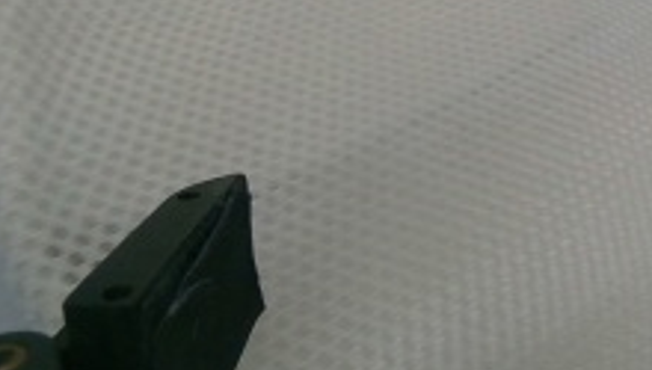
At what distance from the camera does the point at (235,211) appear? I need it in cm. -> 9.4 cm.
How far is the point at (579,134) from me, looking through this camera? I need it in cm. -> 18.3 cm.
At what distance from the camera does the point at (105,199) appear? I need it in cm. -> 14.3 cm.
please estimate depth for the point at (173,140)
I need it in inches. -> 6.4 in.
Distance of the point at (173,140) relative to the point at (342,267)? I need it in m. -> 0.052 m.
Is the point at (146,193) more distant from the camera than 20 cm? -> No.
